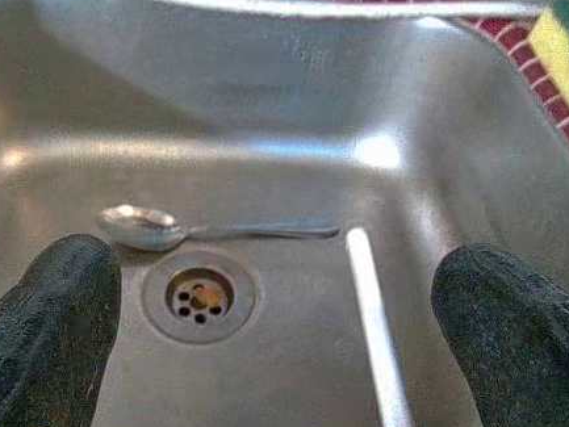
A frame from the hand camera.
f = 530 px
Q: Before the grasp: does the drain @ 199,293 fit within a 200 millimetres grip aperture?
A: yes
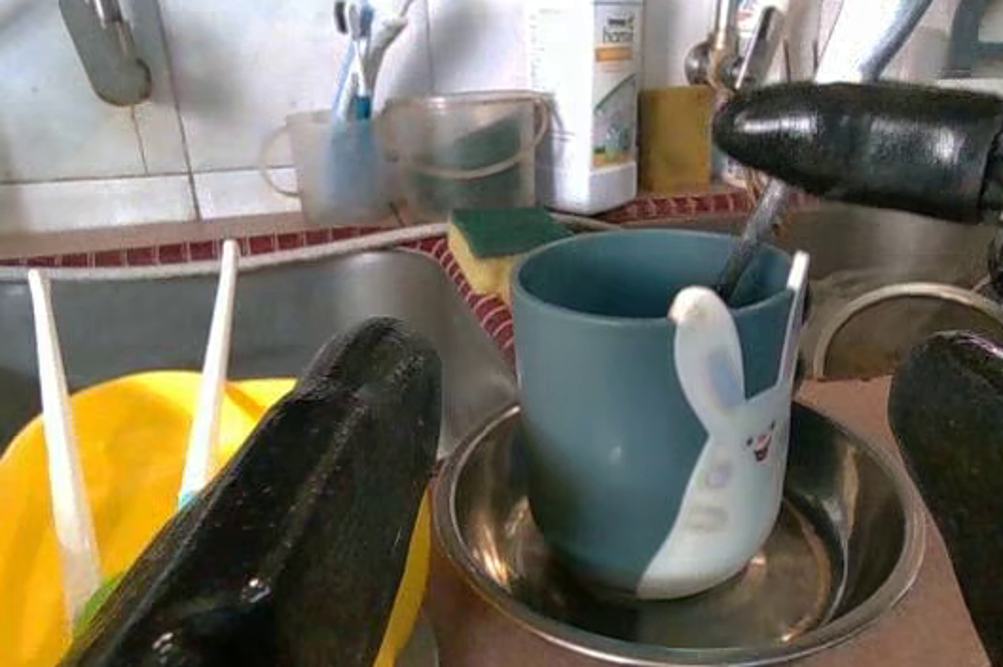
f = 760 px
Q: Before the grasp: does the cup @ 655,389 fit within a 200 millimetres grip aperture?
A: yes
